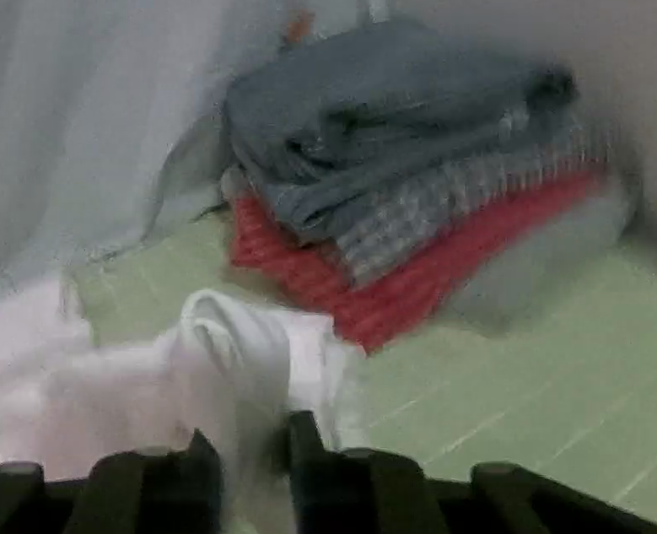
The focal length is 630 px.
How far into the scene is point <79, 79>, counting from the camera?
approximately 49.6 centimetres
Camera-to-point <502, 339> range?
approximately 38.7 centimetres
Depth of point <390, 220> from the viewer?
approximately 39.9 centimetres
How far into the scene is point <0, 446>, counting from the camera?
approximately 38.0 centimetres
Could you tell me how far apart point <390, 220> and point <102, 216> really are?
approximately 28.7 centimetres
Estimate depth: point <539, 13>.
approximately 50.1 centimetres
